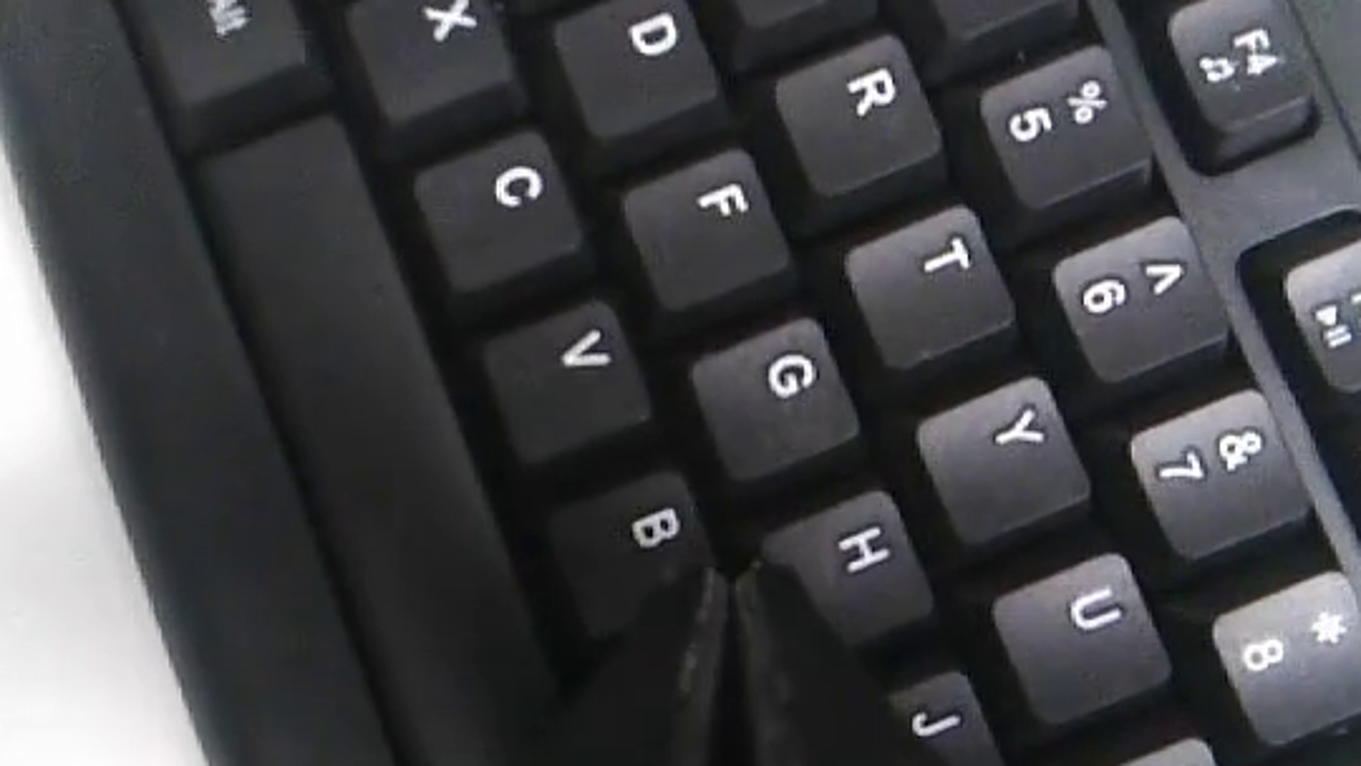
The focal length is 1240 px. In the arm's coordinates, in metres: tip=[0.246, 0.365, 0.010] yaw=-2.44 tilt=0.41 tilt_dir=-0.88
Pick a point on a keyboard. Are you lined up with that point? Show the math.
Keyboard: at (959, 222)
Where the gripper would land: (727, 711)
Offset right in the image ~ 0.023 m
Offset up in the image ~ 0.051 m
Image right, in the arm's axes = (cos(yaw), sin(yaw)) = (cos(-2.44), sin(-2.44)) = (-0.764, -0.645)
Image up, in the arm's axes = (-sin(yaw), cos(yaw)) = (0.645, -0.764)
Move = offset right * image right + offset up * image up = 0.023 * (-0.764, -0.645) + 0.051 * (0.645, -0.764) = (0.015, -0.054) m
Goal = tip + move = (0.246, 0.365) + (0.015, -0.054) = (0.261, 0.311) m
Distance to move = sqrt(0.015**2 + (-0.054)**2) = 0.056 m
Lined up (within 0.02 m)? 0.056 >= 0.02, so no
